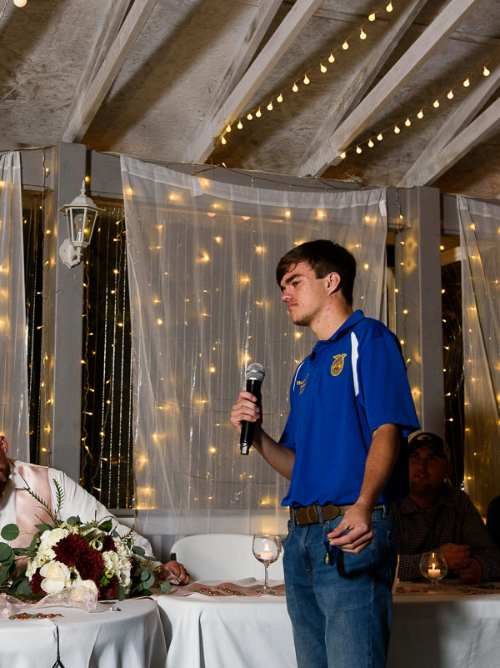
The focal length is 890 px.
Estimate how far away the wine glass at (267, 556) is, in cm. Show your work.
Edges: (266, 533), (266, 594)
Physical span ≈ 17.7 cm
Span in the image = 594 − 533 = 61 px
Depth = focal length × physical span / span in the image = 890 × 17.7 / 61 = 258.2 cm
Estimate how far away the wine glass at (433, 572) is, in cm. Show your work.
Edges: (424, 553), (437, 589)
Physical span ≈ 12.7 cm
Span in the image = √((437 − 424)² + (589 − 553)²) = 38 px
Depth = focal length × physical span / span in the image = 890 × 12.7 / 38 = 297.4 cm
